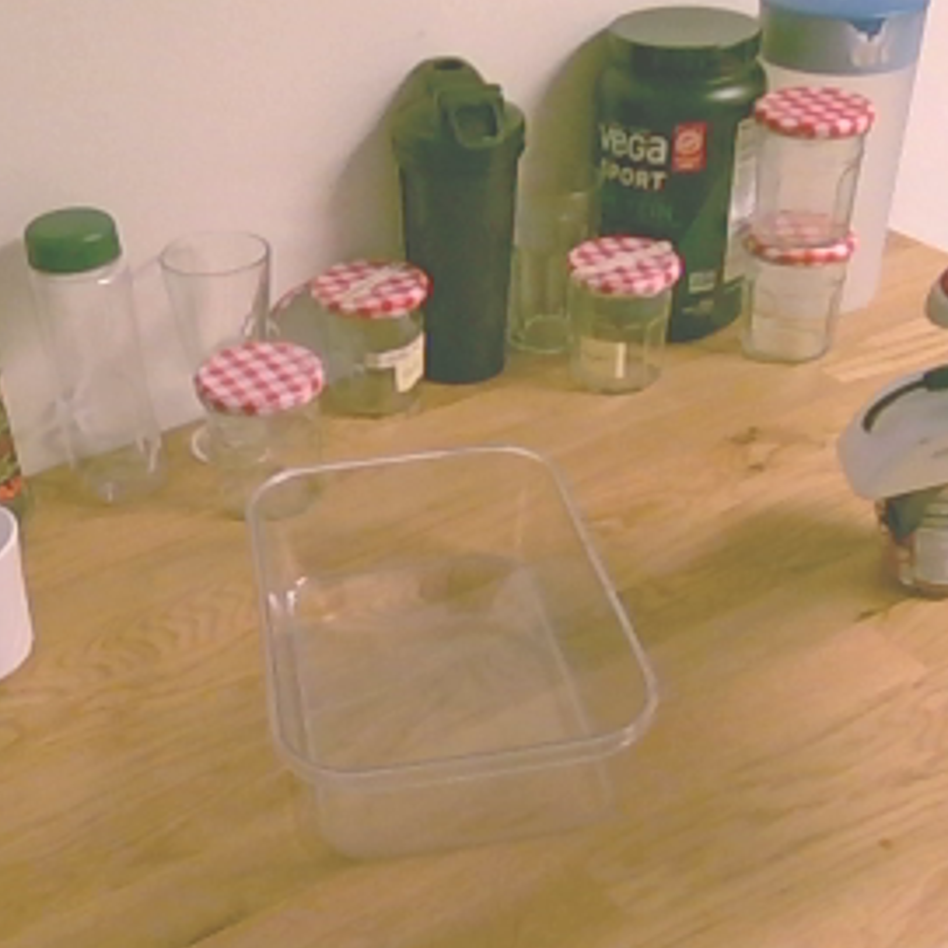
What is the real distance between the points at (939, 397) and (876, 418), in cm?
2.9
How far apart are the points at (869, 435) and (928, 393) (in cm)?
4.4
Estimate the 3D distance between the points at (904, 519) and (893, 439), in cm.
12.9
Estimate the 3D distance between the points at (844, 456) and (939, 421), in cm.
6.4
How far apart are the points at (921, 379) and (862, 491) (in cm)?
7.9
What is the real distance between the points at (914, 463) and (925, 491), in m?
0.065
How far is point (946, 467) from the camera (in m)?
0.695
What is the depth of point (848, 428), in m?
0.699
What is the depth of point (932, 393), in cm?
64.2
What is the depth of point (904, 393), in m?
0.643
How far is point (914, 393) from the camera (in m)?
0.643
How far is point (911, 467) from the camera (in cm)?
68.4
